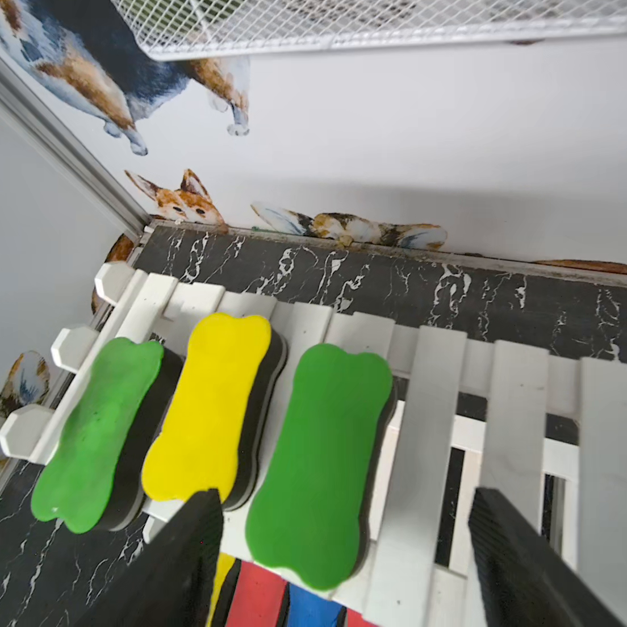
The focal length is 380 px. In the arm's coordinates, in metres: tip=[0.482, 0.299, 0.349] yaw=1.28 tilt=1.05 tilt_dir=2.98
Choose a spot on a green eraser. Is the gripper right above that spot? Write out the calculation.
Green eraser: pixel (320, 459)
Spot straight below the gripper: (394, 526)
Offset right in the picture ≈ -0.022 m
Offset up in the picture ≈ 0.017 m
Picture right, in the arm's axes = (cos(yaw), sin(yaw)) = (cos(1.28), sin(1.28)) = (0.287, 0.958)
Picture up, in the arm's axes = (-sin(yaw), cos(yaw)) = (-0.958, 0.287)
Move = offset right × picture right + offset up × picture up = -0.022 × (0.287, 0.958) + 0.017 × (-0.958, 0.287) = (-0.023, -0.016) m
Goal = tip + move = (0.482, 0.299) + (-0.023, -0.016) = (0.459, 0.283) m
Distance to move = √((-0.023)² + (-0.016)²) = 0.028 m
Lined up (within 0.02 m)? 0.028 ≥ 0.02, so no
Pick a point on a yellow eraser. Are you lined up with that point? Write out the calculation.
Yellow eraser: pixel (208, 405)
Spot straight below the gripper: (394, 526)
Offset right in the picture ≈ -0.069 m
Offset up in the picture ≈ 0.038 m
Picture right, in the arm's axes = (cos(yaw), sin(yaw)) = (cos(1.28), sin(1.28)) = (0.287, 0.958)
Picture up, in the arm's axes = (-sin(yaw), cos(yaw)) = (-0.958, 0.287)
Move = offset right × picture right + offset up × picture up = -0.069 × (0.287, 0.958) + 0.038 × (-0.958, 0.287) = (-0.056, -0.055) m
Goal = tip + move = (0.482, 0.299) + (-0.056, -0.055) = (0.426, 0.244) m
Distance to move = √((-0.056)² + (-0.055)²) = 0.078 m
Lined up (within 0.02 m)? 0.078 ≥ 0.02, so no
